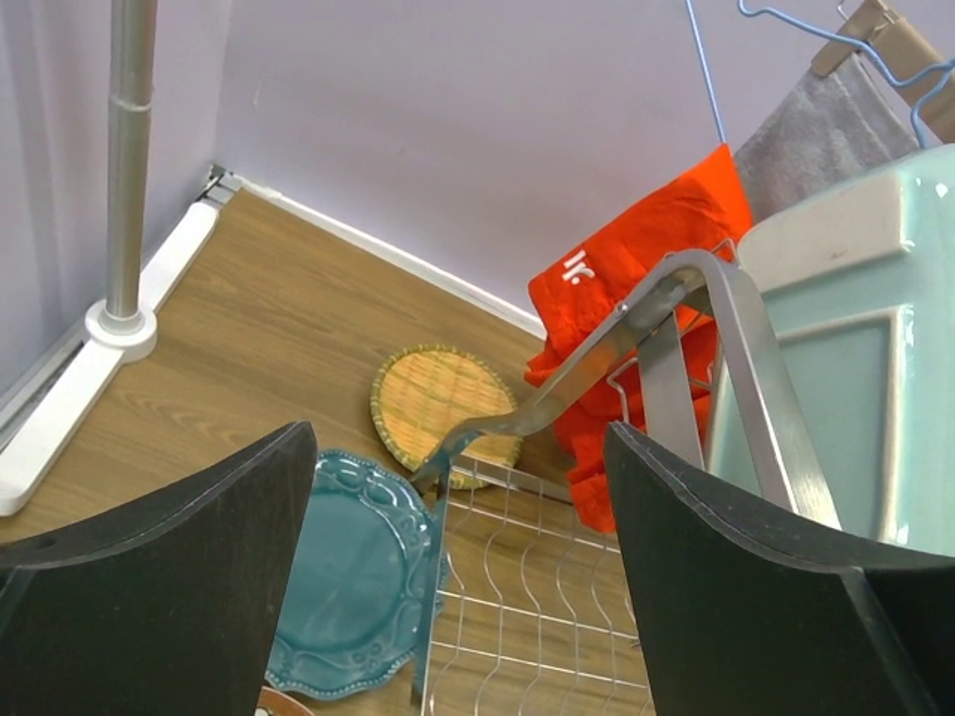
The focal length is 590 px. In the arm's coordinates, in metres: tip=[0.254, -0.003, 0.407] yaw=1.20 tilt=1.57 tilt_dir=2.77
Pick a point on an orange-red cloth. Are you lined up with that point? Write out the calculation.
Orange-red cloth: at (702, 209)
Spot straight below the gripper: (233, 701)
Error right in the image ~ 0.235 m
Error up in the image ~ 0.317 m
Image right, in the arm's axes = (cos(yaw), sin(yaw)) = (cos(1.20), sin(1.20)) = (0.362, 0.932)
Image up, in the arm's axes = (-sin(yaw), cos(yaw)) = (-0.932, 0.362)
Move = error right * image right + error up * image up = 0.235 * (0.362, 0.932) + 0.317 * (-0.932, 0.362) = (-0.210, 0.334) m
Goal = tip + move = (0.254, -0.003) + (-0.210, 0.334) = (0.044, 0.331) m
Length of the move = sqrt((-0.210)**2 + 0.334**2) = 0.395 m
Lined up (within 0.02 m)? 0.395 >= 0.02, so no
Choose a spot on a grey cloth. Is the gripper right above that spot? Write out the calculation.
Grey cloth: at (833, 130)
Spot straight below the gripper: (233, 701)
Error right in the image ~ 0.287 m
Error up in the image ~ 0.334 m
Image right, in the arm's axes = (cos(yaw), sin(yaw)) = (cos(1.20), sin(1.20)) = (0.362, 0.932)
Image up, in the arm's axes = (-sin(yaw), cos(yaw)) = (-0.932, 0.362)
Move = error right * image right + error up * image up = 0.287 * (0.362, 0.932) + 0.334 * (-0.932, 0.362) = (-0.207, 0.388) m
Goal = tip + move = (0.254, -0.003) + (-0.207, 0.388) = (0.047, 0.385) m
Length of the move = sqrt((-0.207)**2 + 0.388**2) = 0.440 m
Lined up (within 0.02 m)? 0.440 >= 0.02, so no
